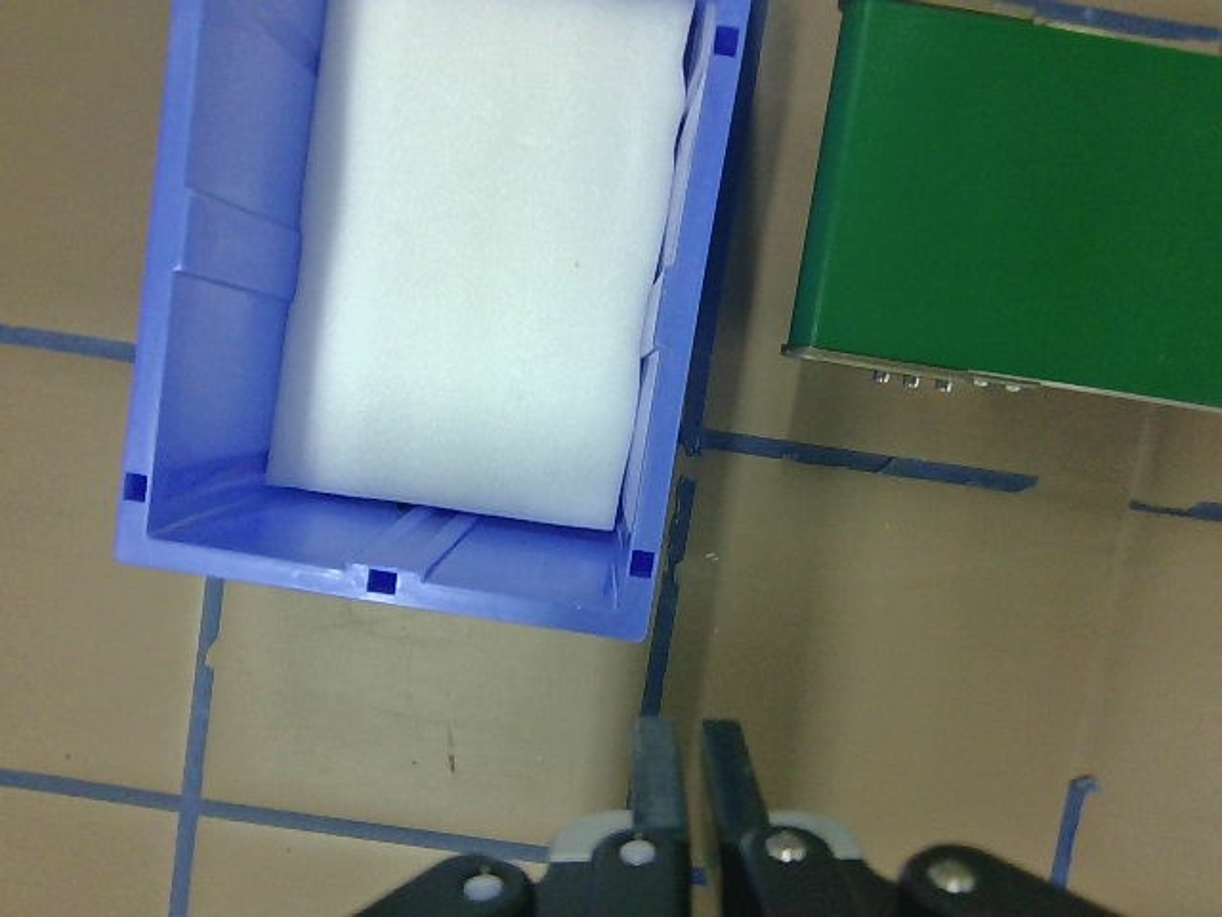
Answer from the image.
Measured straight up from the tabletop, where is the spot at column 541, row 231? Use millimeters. 31 millimeters.
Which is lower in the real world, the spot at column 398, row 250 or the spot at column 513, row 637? The spot at column 513, row 637.
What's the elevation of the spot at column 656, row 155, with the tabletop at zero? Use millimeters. 31 millimeters.
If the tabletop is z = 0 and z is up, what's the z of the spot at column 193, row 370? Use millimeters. 116 millimeters.
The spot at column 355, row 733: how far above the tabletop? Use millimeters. 0 millimeters.
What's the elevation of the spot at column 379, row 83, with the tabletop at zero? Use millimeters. 33 millimeters.
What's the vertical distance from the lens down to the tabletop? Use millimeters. 462 millimeters.
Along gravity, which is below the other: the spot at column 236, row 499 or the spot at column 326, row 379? The spot at column 326, row 379.
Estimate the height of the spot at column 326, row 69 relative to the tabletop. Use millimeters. 33 millimeters.
